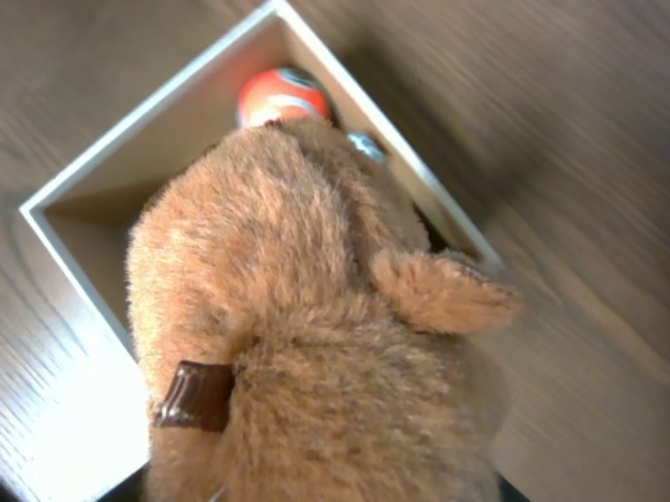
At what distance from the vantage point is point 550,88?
1.109 feet

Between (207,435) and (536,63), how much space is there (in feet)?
1.181

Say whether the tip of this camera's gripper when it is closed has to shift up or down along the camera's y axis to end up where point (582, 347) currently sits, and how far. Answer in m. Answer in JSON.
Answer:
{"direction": "down", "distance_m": 0.035}

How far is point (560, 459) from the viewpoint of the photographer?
326mm

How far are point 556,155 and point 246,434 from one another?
0.335m

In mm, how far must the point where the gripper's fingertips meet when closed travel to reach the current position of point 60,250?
221

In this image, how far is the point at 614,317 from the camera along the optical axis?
0.329 meters

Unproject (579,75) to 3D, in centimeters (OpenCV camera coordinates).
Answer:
(18.0, -12.9, 33.7)

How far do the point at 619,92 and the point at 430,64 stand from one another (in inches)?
5.45

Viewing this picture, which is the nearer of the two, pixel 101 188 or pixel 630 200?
pixel 101 188

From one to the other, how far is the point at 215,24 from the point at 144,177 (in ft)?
0.464

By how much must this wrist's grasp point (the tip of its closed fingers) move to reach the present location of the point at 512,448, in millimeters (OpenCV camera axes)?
(131, 107, 233)

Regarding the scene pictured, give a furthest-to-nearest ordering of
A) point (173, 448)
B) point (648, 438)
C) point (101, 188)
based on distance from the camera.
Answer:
1. point (648, 438)
2. point (101, 188)
3. point (173, 448)

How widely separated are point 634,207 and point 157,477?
0.368m

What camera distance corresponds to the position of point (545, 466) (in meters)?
0.326

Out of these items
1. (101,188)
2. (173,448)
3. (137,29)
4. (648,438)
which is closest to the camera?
(173,448)

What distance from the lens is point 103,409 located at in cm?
34.0

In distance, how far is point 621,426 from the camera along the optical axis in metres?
0.326

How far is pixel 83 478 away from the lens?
33.8cm

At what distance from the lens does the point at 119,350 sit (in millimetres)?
341

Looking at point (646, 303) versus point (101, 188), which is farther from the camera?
point (646, 303)

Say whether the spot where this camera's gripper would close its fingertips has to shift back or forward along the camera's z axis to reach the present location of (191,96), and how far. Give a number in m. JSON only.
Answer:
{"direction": "forward", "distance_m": 0.164}

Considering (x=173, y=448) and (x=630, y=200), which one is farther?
(x=630, y=200)

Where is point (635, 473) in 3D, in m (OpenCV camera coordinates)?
(0.211, 0.157, 0.324)

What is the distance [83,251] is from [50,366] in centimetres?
13.2

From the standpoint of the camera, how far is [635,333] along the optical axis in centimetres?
32.8

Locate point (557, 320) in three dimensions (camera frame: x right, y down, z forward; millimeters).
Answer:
(160, 50, 331)
